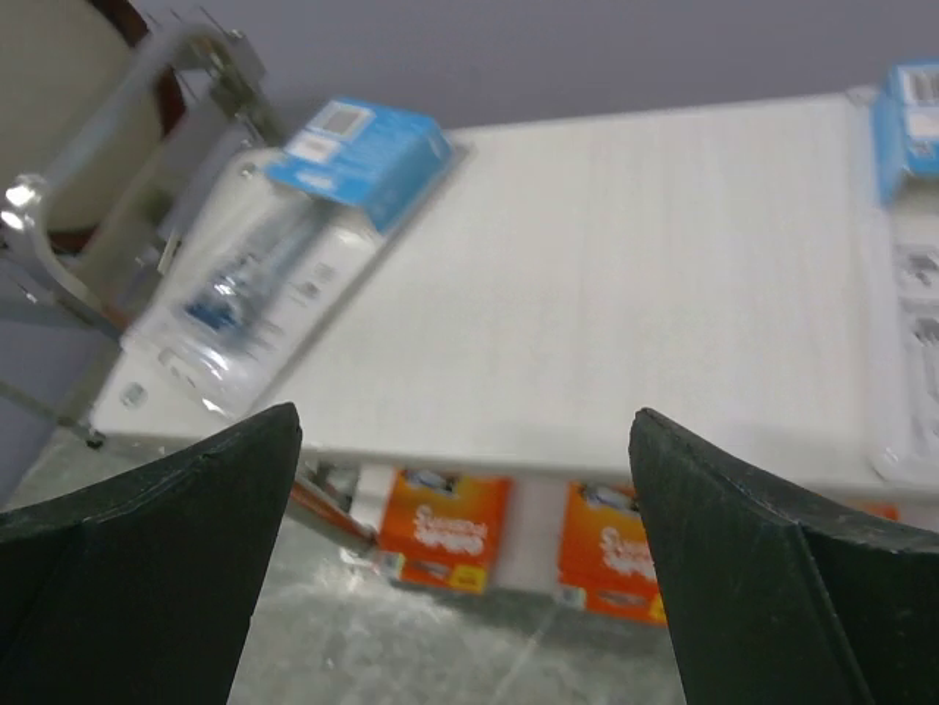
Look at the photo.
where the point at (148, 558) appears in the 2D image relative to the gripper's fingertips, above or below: below
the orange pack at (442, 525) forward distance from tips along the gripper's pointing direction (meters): 0.115
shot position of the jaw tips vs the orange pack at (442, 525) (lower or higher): higher
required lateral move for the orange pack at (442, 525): left
